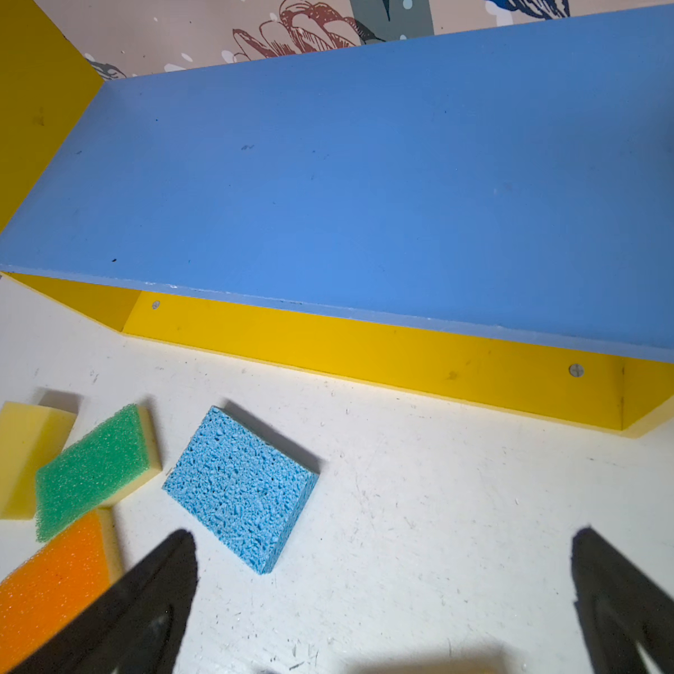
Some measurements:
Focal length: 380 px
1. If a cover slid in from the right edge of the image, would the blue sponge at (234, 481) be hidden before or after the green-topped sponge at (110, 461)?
Before
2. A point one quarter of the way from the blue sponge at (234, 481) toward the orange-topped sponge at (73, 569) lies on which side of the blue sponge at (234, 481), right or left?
Left
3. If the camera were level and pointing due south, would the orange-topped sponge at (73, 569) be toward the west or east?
East
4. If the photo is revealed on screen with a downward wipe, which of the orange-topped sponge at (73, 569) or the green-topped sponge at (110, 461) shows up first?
The green-topped sponge
